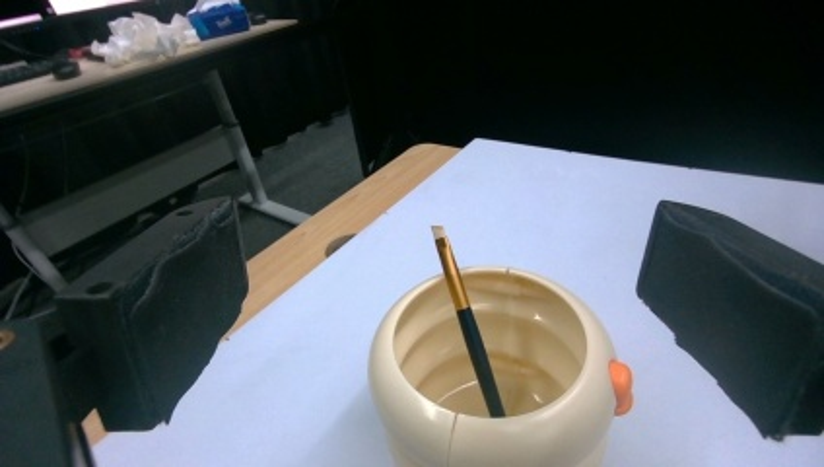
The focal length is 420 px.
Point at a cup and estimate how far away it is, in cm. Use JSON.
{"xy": [541, 374], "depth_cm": 22.6}
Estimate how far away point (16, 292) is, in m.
1.466
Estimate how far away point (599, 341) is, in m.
0.166
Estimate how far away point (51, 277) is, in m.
1.307
